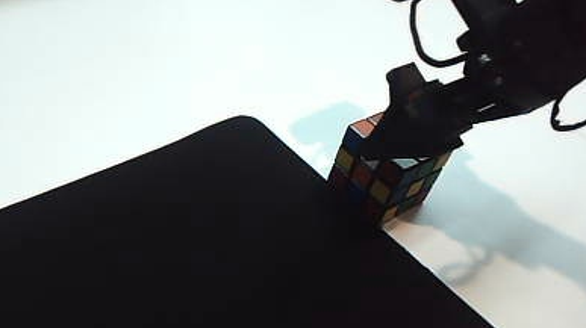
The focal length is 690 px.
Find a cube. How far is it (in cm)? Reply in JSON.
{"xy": [380, 188], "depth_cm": 49.9}
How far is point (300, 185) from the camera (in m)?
0.533
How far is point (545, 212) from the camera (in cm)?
56.5
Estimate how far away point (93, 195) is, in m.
0.489
